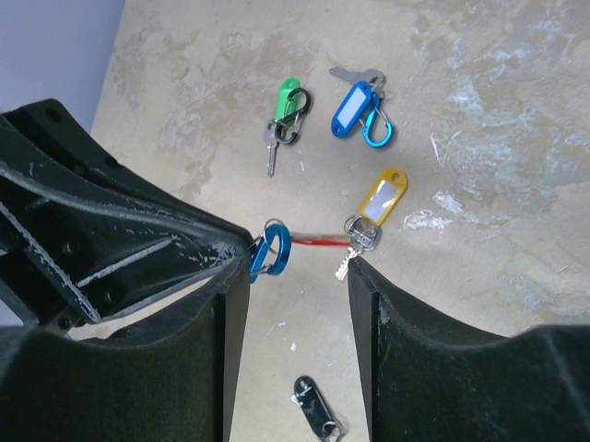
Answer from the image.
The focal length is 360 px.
Which way, right or left in the camera's view, would the green-tagged key seen at 286,106 move if kicked on the side turned away from the yellow-tagged key seen at 390,186?
A) left B) right
Answer:
B
Which side of the green-tagged key seen at 286,106 is the midpoint between the green-tagged key seen at 286,106 and the yellow-tagged key seen at 390,186, right or left?
A) right B) left
Answer:
A
